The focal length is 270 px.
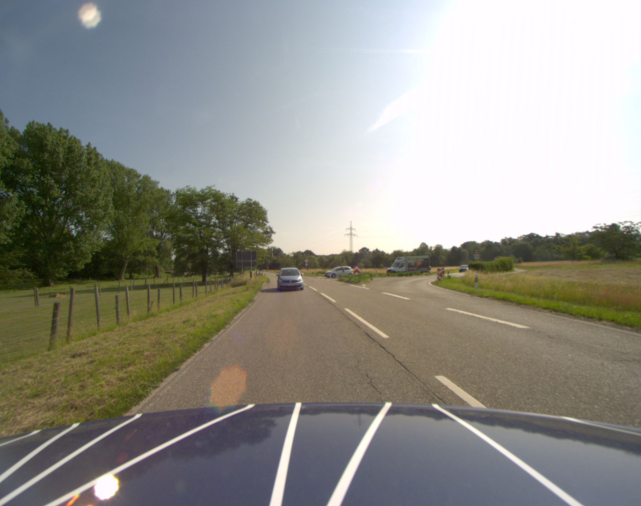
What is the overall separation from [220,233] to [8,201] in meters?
31.6

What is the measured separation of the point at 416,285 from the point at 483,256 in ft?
61.8

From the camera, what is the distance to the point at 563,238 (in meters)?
63.3

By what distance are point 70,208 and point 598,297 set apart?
73.2 m

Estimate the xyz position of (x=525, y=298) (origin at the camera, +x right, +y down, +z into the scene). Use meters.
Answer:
(9.25, 2.14, 12.86)

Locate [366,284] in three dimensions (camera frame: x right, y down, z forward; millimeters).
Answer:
(3710, 2668, 22601)

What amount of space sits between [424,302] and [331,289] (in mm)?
7593

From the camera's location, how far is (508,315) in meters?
8.81

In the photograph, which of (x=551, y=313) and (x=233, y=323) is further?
(x=551, y=313)

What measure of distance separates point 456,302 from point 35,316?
24.4 metres

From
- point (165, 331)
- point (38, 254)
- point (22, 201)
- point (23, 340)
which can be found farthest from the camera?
point (38, 254)

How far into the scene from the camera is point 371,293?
1527 centimetres

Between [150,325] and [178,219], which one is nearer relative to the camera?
[150,325]

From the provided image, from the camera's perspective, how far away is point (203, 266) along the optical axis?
49.3 m

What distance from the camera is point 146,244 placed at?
68.6 m

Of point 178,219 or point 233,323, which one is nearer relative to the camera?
point 233,323

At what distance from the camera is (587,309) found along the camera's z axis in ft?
32.3

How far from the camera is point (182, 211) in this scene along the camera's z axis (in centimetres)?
5032

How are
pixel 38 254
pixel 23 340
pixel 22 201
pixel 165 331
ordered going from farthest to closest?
1. pixel 38 254
2. pixel 22 201
3. pixel 23 340
4. pixel 165 331

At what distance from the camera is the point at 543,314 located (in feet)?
29.6

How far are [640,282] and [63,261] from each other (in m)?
79.0

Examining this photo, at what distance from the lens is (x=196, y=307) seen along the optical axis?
44.5ft

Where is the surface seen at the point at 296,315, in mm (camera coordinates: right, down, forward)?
(-860, 2139, 8936)
